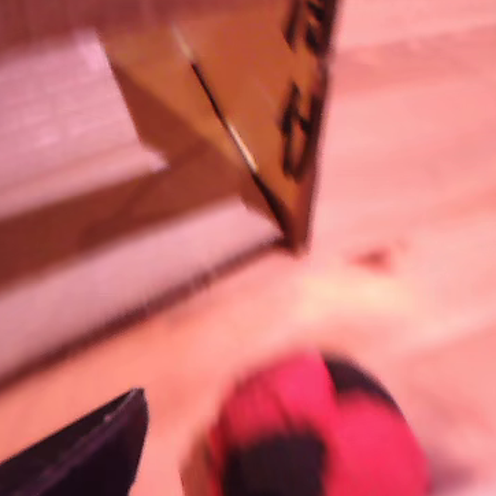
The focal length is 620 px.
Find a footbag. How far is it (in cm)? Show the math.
Pixel: (311, 481)
Edge pixels: (212, 474), (427, 468)
Size in pixels = √((427 − 212)² + (474 − 468)²) = 215 px
Real size ≈ 5.1 cm
Distance from the camera = focal length × real size ÷ size in pixels = 620 × 5.1 ÷ 215 = 14.7 cm
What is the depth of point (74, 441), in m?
0.103
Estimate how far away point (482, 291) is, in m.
0.231
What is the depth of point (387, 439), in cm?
14.1
